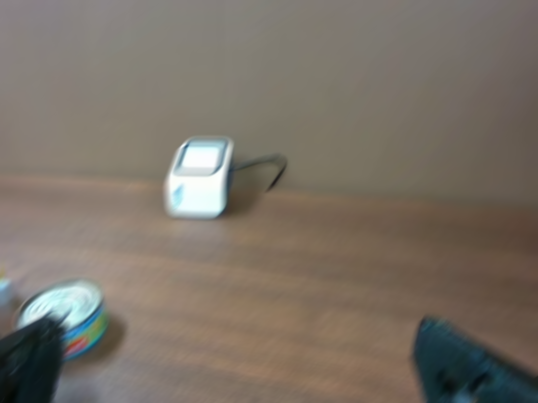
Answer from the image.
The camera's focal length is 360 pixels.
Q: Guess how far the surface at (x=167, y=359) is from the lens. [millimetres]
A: 312
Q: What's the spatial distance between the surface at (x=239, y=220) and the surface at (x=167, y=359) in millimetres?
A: 258
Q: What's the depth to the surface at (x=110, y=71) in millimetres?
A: 621
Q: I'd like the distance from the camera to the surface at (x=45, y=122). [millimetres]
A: 688
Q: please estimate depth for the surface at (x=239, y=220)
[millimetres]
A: 541
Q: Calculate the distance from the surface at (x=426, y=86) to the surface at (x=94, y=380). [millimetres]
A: 556
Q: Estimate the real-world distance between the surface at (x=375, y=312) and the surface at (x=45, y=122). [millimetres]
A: 690
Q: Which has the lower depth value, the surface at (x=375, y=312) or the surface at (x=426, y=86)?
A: surface at (x=375, y=312)
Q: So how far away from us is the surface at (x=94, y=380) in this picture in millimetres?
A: 288
